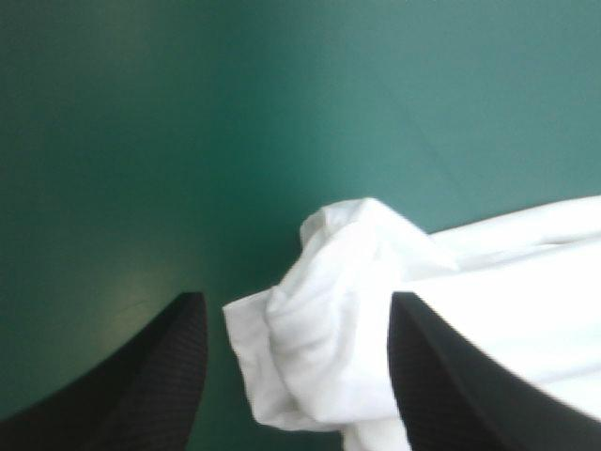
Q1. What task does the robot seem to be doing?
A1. Probably picking up or folding fabric

Q2. If you measured straight from the point at [339, 319] to the point at [476, 416] with a ruler, what would you get?
A2. 6.4 inches

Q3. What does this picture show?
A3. It shows a dark two-fingered gripper close to a bunched-up piece of white fabric on a green surface.

Q4. Tell me the distance from the camera to the point at [163, 324].
A4. 3.8 inches

Q5. Please compare the point at [541, 427] and the point at [234, 103] and say which is nearer to the camera.
A5. The point at [541, 427]

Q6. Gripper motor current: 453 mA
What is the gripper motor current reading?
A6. 453 mA

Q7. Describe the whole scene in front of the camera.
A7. A crumpled white piece of fabric lies on a plain dark green surface, running off the right and bottom edges of the view. Two dark, blurry gripper fingers reach in from the bottom, one over the green surface and the other over the fabric. The rest of the green surface in view looks empty.

Q8. What distance is the point at [339, 319] from the camera at?
A8. 9.0 inches

